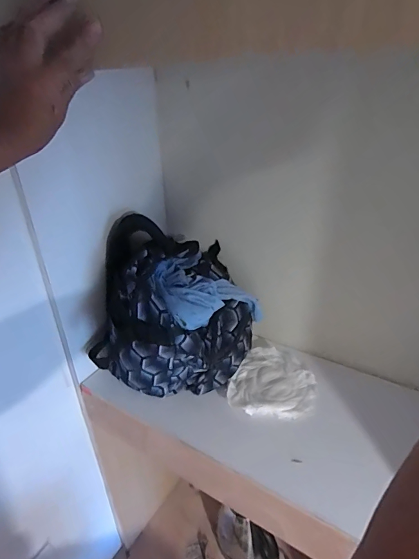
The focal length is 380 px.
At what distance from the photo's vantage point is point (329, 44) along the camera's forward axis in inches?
10.88

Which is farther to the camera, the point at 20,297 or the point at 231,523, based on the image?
the point at 231,523

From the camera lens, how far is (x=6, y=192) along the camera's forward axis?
0.463 metres

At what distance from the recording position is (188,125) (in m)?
0.670

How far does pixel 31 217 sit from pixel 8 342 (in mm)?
213

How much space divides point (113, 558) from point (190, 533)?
0.237 meters

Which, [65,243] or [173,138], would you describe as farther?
[173,138]

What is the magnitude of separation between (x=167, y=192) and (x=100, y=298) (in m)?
0.252

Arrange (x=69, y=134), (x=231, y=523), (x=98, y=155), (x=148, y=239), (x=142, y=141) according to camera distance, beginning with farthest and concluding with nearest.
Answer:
(x=231, y=523) → (x=148, y=239) → (x=142, y=141) → (x=98, y=155) → (x=69, y=134)

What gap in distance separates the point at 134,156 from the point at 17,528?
762mm

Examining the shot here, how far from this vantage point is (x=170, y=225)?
2.764 ft

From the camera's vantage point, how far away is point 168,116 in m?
0.655

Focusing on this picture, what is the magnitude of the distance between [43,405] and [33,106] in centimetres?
52.8

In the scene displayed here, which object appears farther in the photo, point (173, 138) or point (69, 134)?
point (173, 138)

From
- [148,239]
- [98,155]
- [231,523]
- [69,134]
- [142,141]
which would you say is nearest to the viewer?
[69,134]

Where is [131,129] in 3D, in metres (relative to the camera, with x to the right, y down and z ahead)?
(-0.123, -0.229, 0.597)

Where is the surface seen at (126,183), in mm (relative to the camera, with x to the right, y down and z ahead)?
(-142, -159, 644)

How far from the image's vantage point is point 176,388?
27.80 inches

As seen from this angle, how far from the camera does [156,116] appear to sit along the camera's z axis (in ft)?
2.143

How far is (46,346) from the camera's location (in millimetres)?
652

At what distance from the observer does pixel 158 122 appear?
664 mm

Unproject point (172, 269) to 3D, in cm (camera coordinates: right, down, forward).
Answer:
(-7.7, -1.8, 75.9)

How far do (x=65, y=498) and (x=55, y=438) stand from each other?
0.188 m
